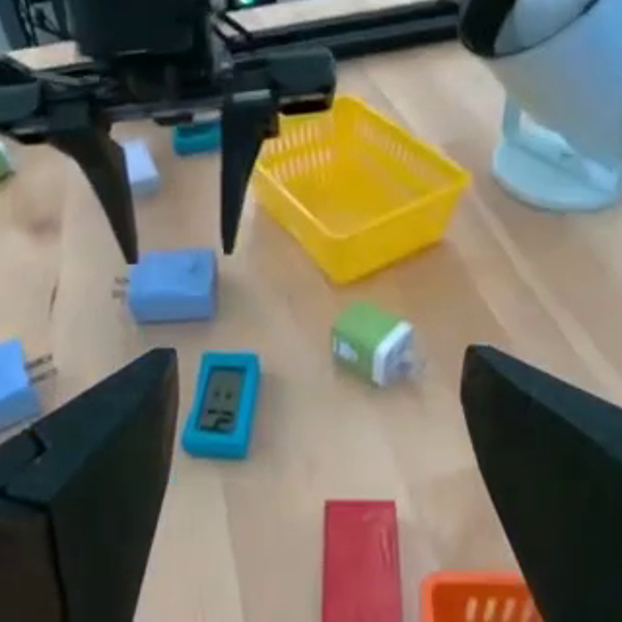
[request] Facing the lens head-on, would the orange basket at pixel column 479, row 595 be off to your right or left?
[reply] left
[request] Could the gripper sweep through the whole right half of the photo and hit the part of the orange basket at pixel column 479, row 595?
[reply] yes
